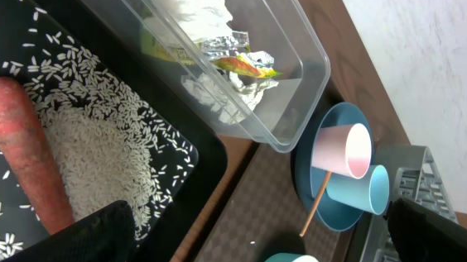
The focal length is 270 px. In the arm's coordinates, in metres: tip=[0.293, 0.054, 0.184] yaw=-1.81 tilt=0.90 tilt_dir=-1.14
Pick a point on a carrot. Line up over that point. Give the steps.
Carrot: pixel (18, 135)
Where the gripper would land: (101, 164)
Gap right in the image ≈ -0.056 m
Gap up in the image ≈ 0.026 m
Image right, in the arm's axes = (cos(yaw), sin(yaw)) = (cos(-1.81), sin(-1.81)) = (-0.237, -0.972)
Image up, in the arm's axes = (-sin(yaw), cos(yaw)) = (0.972, -0.237)
Move = gap right × image right + gap up × image up = -0.056 × (-0.237, -0.972) + 0.026 × (0.972, -0.237) = (0.039, 0.048) m
Goal = tip + move = (0.293, 0.054) + (0.039, 0.048) = (0.332, 0.102) m
Length of the move = √(0.039² + 0.048²) = 0.062 m
Already lined up (within 0.02 m)? 0.062 ≥ 0.02, so no
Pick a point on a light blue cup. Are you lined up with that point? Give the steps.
Light blue cup: pixel (362, 192)
Where the gripper would land: (101, 164)
Gap right in the image ≈ 0.325 m
Gap up in the image ≈ -0.060 m
Image right, in the arm's axes = (cos(yaw), sin(yaw)) = (cos(-1.81), sin(-1.81)) = (-0.237, -0.972)
Image up, in the arm's axes = (-sin(yaw), cos(yaw)) = (0.972, -0.237)
Move = gap right × image right + gap up × image up = 0.325 × (-0.237, -0.972) + (-0.060) × (0.972, -0.237) = (-0.135, -0.302) m
Goal = tip + move = (0.293, 0.054) + (-0.135, -0.302) = (0.158, -0.248) m
Length of the move = √((-0.135)² + (-0.302)²) = 0.331 m
Lined up (within 0.02 m)? 0.331 ≥ 0.02, so no
